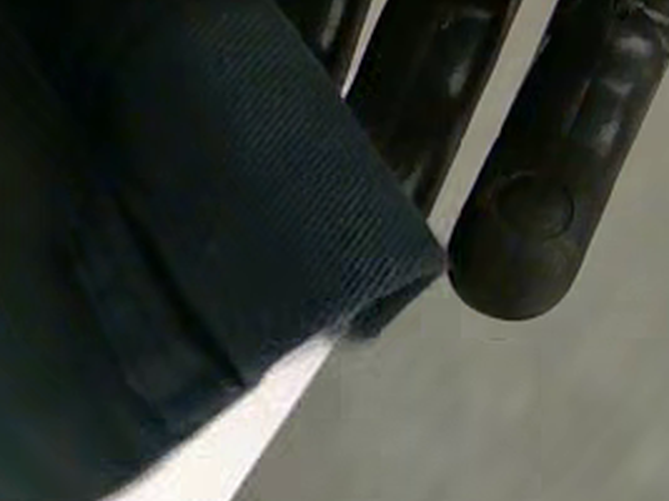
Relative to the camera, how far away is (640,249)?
2.125 feet

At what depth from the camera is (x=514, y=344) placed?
0.700 meters

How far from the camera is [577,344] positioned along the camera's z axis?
686 mm

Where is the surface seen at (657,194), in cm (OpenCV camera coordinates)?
(19.5, -3.4, 63.1)

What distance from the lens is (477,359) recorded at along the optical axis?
2.341 feet

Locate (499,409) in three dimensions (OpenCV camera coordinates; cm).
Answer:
(11.7, 11.5, 72.3)

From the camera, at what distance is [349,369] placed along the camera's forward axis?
0.750 metres

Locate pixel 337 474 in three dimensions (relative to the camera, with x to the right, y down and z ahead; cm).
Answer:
(0.1, 18.0, 79.4)

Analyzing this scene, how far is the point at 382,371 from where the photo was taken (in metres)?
0.741

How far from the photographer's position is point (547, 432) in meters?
0.718

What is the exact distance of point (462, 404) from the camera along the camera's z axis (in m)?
0.732

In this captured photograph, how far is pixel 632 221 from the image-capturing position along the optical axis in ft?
2.110
